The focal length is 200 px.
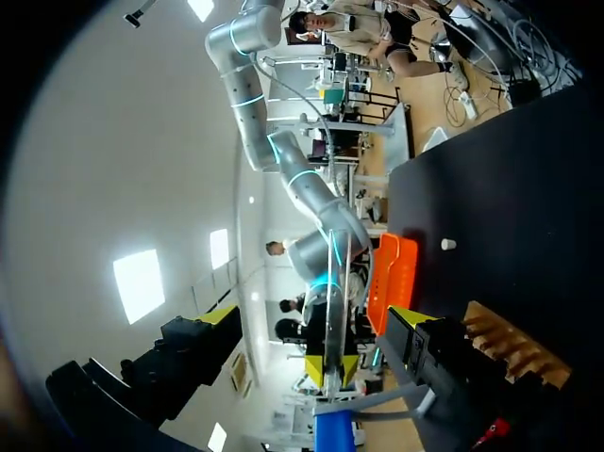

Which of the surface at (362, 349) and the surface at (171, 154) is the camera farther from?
I think the surface at (171, 154).
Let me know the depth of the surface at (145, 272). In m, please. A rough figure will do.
The depth is 1.4 m.
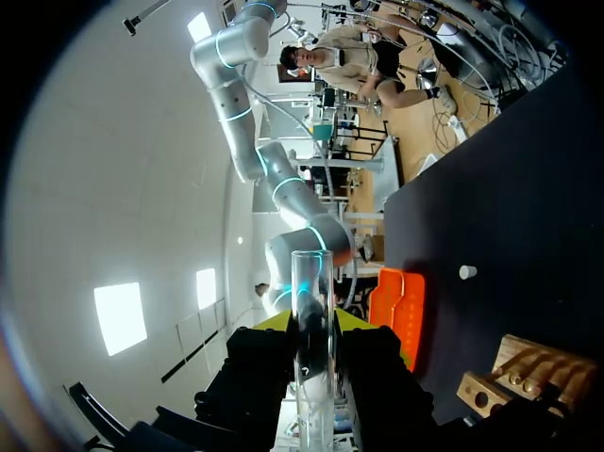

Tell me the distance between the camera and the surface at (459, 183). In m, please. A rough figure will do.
Looks like 0.3 m.
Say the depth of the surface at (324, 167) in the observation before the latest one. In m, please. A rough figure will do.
About 5.3 m.
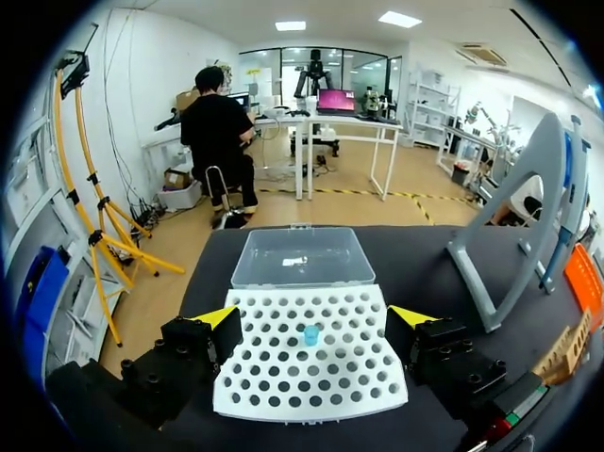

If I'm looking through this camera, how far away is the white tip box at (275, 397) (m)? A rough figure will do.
It's 0.1 m away.
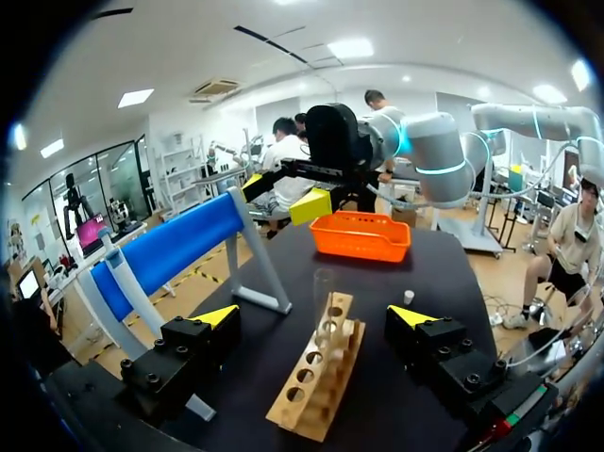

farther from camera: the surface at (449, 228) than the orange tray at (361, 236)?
yes
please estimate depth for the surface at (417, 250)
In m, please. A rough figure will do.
Depth: 0.6 m.
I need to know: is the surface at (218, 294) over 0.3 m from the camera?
yes
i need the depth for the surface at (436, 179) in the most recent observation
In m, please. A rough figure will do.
0.3 m from the camera.
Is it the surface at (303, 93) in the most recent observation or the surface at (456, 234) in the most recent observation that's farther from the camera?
The surface at (303, 93) in the most recent observation sits farther back.
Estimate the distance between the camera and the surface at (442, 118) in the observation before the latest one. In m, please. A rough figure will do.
Somewhere near 3.3 m.
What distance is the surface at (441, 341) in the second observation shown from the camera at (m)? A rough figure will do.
Roughly 0.3 m.
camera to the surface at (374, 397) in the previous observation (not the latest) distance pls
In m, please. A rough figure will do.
Approximately 0.1 m.
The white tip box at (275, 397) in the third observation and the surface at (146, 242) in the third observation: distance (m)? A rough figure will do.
About 1.9 m.
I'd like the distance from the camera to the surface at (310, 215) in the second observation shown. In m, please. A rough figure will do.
That's 0.5 m.
